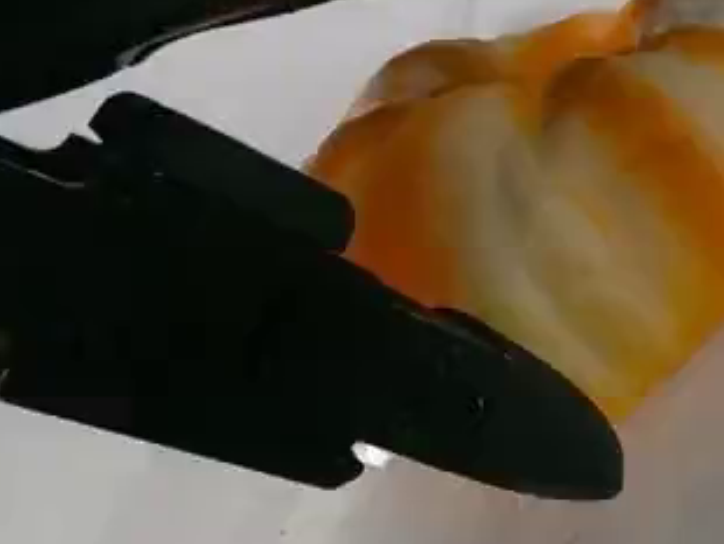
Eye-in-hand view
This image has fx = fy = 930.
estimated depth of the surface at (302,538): 19.7 cm.
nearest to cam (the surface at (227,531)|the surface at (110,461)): The surface at (227,531).
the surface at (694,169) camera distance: 13.8 cm.
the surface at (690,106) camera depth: 13.9 cm.
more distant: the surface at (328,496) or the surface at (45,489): The surface at (45,489).
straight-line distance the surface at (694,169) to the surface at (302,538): 11.1 cm.
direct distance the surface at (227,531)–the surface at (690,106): 13.4 cm.
